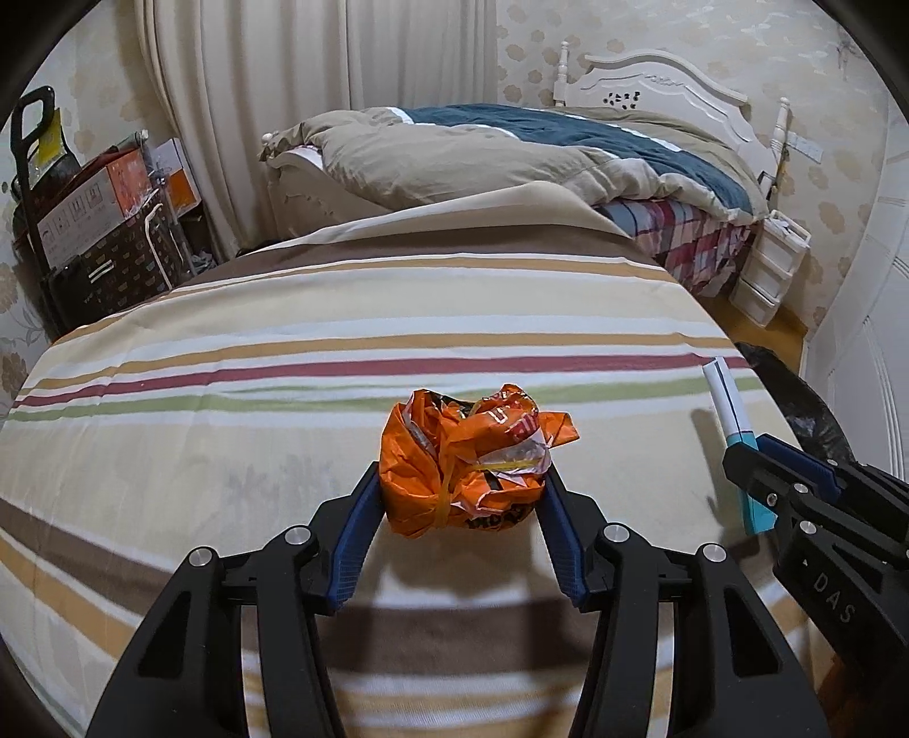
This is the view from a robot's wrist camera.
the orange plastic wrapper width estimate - 5.0 cm
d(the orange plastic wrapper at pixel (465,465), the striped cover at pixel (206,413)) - 15.8 cm
